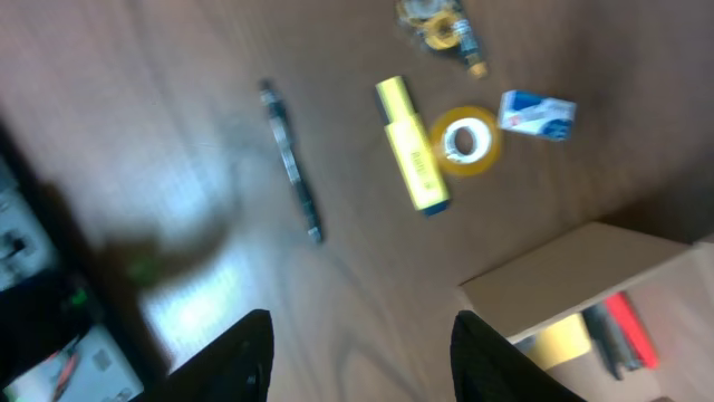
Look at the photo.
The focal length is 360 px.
In the eye-in-hand camera, the up/down gap between the gripper's aim and the yellow tape roll at [472, 118] is 0.4 centimetres up.
Ignoring sideways offset, the yellow tape roll at [472, 118] is ahead of the fingertips along the tool axis by 21.8 centimetres.
For alignment with the yellow tape roll at [472, 118], the direction of travel is right.
